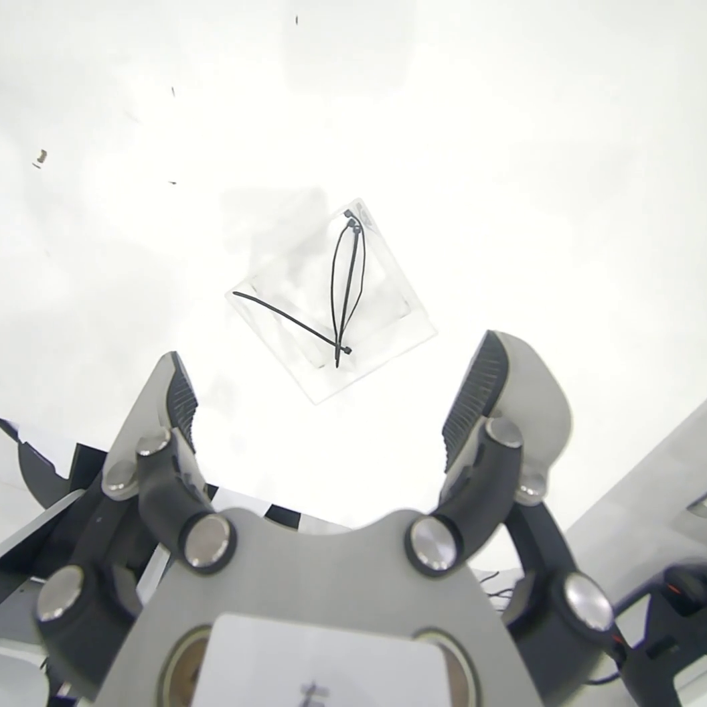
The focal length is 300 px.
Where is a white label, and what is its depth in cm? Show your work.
Location: (256, 661)
Endpoints: (204, 660), (444, 660)
Size in pixels = 444 - 204 = 240 px
Physical size ≈ 3.3 cm
Depth = focal length * physical size / size in pixels = 300 * 3.3 / 240 = 4.1 cm
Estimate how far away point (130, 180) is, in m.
0.185
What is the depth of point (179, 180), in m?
0.185
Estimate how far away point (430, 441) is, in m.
0.262
